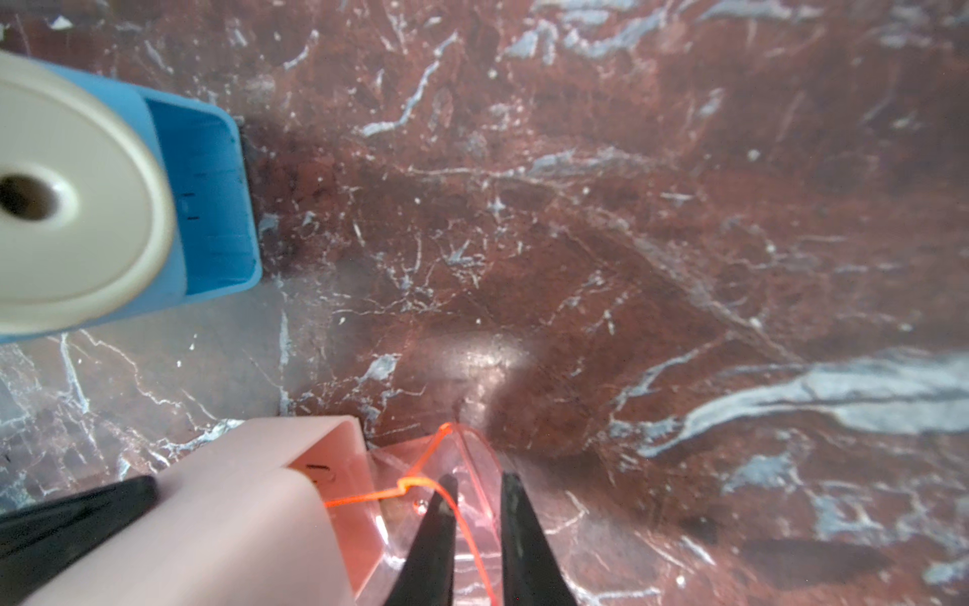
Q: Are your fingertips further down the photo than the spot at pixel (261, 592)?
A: no
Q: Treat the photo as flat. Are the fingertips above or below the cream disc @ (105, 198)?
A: below
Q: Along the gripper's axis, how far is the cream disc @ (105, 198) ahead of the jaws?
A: 0.5 inches
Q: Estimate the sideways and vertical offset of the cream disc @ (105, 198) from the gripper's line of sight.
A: left 3.2 inches, up 2.9 inches
